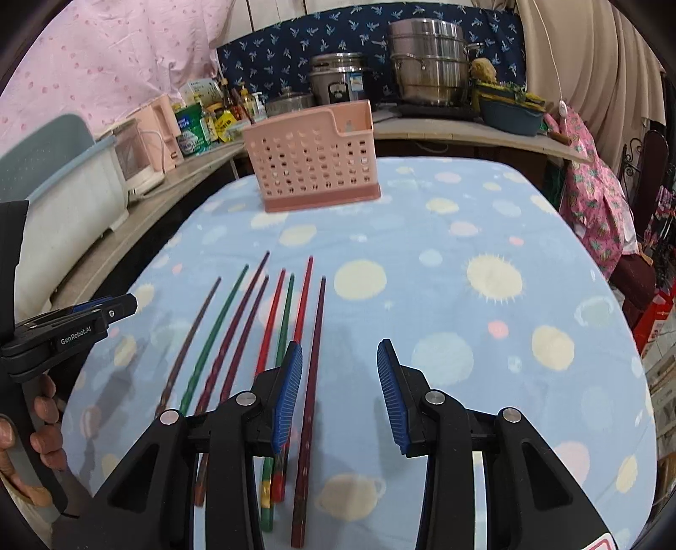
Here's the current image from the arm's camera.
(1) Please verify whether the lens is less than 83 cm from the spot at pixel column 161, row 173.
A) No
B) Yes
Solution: B
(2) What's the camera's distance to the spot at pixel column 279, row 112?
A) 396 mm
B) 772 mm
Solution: B
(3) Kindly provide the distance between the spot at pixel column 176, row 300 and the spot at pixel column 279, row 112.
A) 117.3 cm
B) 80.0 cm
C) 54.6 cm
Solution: B
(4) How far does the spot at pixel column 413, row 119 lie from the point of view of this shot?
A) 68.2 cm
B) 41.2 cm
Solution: A
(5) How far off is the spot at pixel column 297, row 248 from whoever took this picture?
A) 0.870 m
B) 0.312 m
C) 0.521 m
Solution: B
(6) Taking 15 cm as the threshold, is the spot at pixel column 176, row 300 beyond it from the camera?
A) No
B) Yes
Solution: B
